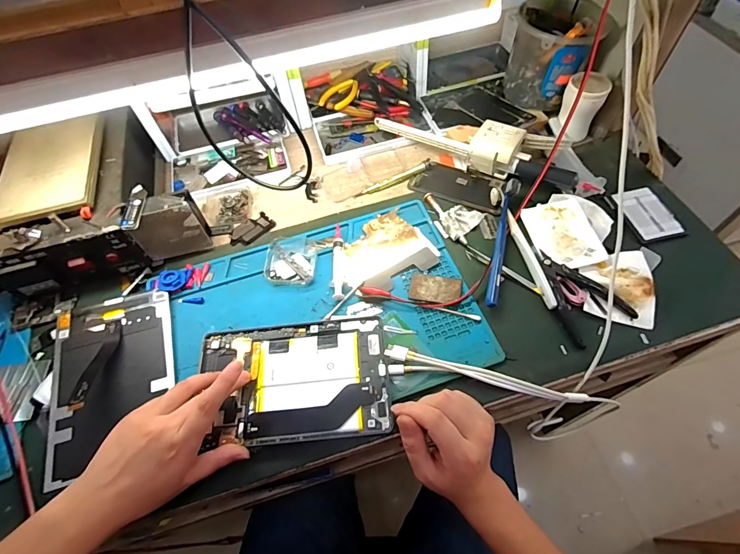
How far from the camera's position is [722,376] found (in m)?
1.10

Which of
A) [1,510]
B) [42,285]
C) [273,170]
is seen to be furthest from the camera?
[273,170]

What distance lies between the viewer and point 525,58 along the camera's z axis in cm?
58.9

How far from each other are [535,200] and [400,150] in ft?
0.71

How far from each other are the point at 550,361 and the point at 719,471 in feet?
3.39

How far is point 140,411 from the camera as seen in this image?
36.1 cm

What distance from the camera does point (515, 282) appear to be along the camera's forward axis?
473 millimetres

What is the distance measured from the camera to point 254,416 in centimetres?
39.8

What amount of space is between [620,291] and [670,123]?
103.9cm

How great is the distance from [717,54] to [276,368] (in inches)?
51.99

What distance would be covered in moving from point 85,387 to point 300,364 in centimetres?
21.1

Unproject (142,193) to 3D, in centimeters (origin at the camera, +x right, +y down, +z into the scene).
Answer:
(-27.3, -10.0, 46.8)

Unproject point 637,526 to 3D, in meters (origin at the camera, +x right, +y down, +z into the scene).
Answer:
(0.650, 0.607, 0.947)

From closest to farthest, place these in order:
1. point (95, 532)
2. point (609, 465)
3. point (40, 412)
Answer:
point (95, 532) → point (40, 412) → point (609, 465)

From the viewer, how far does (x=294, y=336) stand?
0.45 meters

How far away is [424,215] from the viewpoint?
53.3cm

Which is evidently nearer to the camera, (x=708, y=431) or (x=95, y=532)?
(x=95, y=532)

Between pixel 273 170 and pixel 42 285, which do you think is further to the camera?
pixel 273 170

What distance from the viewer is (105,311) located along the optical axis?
471 millimetres

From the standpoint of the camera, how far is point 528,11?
21.48 inches

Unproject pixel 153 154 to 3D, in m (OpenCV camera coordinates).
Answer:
(-0.349, -0.198, 0.630)

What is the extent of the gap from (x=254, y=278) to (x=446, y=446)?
305 millimetres
